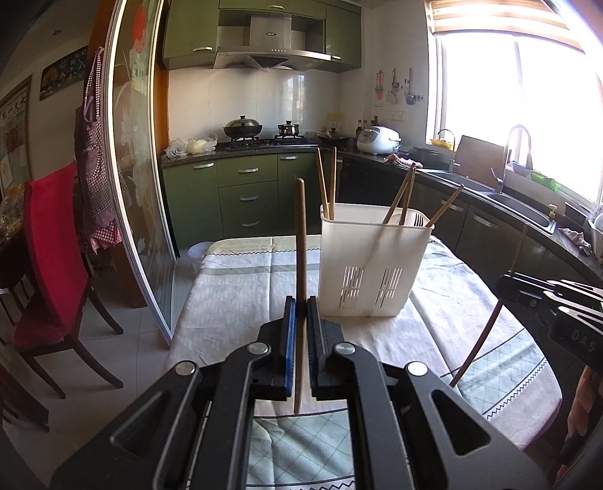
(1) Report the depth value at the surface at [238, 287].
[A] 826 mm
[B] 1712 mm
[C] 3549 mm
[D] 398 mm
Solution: D
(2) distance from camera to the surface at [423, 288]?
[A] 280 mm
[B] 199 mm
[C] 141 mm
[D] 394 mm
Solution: D
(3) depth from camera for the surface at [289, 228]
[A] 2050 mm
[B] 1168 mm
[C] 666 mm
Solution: A
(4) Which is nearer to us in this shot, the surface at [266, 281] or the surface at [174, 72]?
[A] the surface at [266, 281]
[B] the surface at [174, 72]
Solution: A
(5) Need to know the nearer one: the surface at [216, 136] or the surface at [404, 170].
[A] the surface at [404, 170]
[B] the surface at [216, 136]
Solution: A
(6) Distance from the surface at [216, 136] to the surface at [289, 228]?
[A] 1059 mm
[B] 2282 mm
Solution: A
